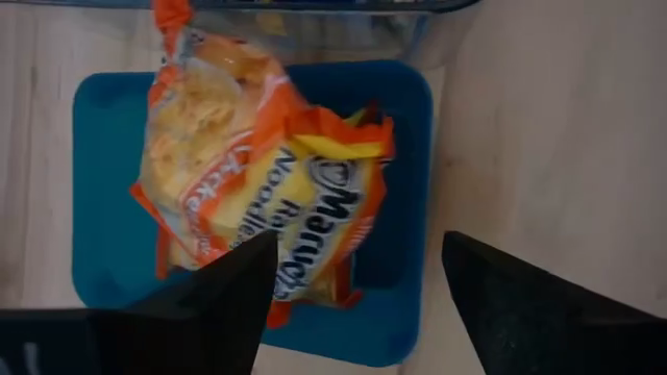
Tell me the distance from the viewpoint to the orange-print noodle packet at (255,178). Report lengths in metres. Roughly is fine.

0.12 meters

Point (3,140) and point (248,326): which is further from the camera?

point (3,140)

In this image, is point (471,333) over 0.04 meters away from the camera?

yep

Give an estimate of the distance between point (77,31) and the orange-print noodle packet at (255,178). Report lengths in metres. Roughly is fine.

0.24 meters

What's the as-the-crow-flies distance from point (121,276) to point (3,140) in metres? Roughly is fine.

0.20 meters

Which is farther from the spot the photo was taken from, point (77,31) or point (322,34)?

point (77,31)

